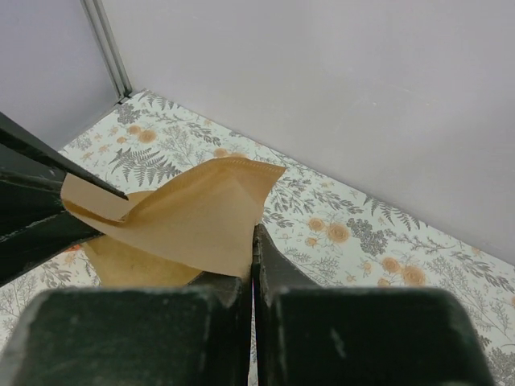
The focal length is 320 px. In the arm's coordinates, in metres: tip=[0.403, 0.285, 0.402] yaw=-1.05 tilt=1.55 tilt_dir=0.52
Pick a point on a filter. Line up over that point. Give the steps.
Filter: at (186, 215)
Where the gripper would land: (243, 369)
Gap right in the picture ≈ -0.027 m
Gap up in the picture ≈ -0.005 m (measured parallel to the ground, though from here the point appears above the landing spot)
Picture right, in the arm's axes = (cos(yaw), sin(yaw)) = (cos(-1.05), sin(-1.05)) = (0.498, -0.867)
Picture up, in the arm's axes = (-sin(yaw), cos(yaw)) = (0.867, 0.498)
Move = gap right · picture right + gap up · picture up = -0.027 · (0.498, -0.867) + (-0.005) · (0.867, 0.498) = (-0.018, 0.021) m
Target = tip + move = (0.403, 0.285) + (-0.018, 0.021) = (0.385, 0.306) m
Length of the move = √((-0.018)² + 0.021²) = 0.028 m
Lined up already (within 0.02 m)? 0.028 ≥ 0.02, so no
